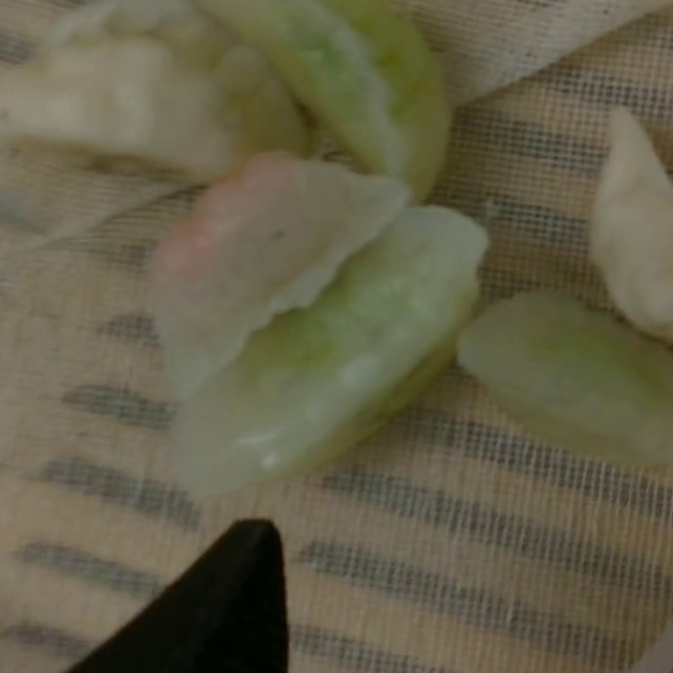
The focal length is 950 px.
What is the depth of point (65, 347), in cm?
17.6
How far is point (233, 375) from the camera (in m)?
0.159
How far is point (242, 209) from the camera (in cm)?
15.8
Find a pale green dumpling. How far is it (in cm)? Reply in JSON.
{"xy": [599, 389], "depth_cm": 16.7}
